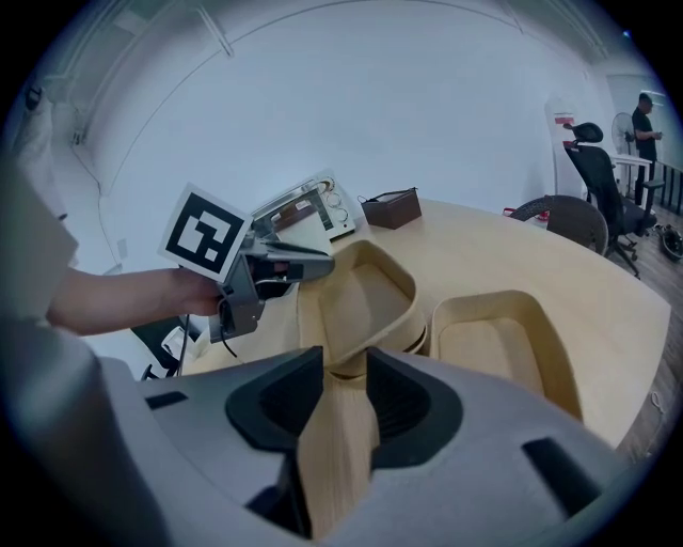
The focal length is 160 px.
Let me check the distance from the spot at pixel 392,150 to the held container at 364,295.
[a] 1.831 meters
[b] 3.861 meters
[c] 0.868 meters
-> [c]
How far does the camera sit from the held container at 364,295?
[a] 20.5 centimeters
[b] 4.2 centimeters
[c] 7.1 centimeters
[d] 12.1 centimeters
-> [a]
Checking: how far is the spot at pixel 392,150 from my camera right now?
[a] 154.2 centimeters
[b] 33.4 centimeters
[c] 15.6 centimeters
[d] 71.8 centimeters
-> [d]
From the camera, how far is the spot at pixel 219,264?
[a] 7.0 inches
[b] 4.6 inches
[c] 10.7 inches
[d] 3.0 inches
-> [b]
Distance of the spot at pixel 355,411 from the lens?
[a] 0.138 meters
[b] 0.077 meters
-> [a]
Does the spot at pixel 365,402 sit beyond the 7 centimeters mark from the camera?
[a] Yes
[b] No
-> [a]
